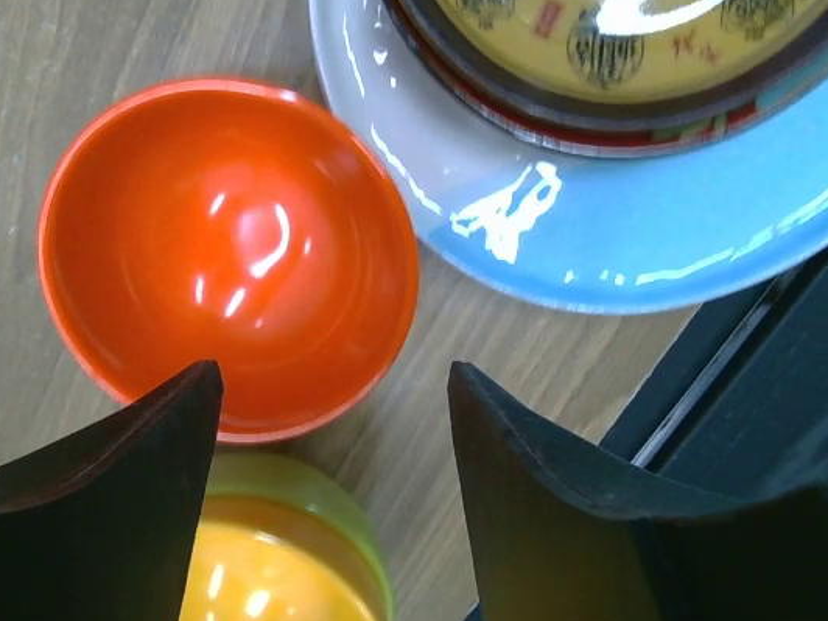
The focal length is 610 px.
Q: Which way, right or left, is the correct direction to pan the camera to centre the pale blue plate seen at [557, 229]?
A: right
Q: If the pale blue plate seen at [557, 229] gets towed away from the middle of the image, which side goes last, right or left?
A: left
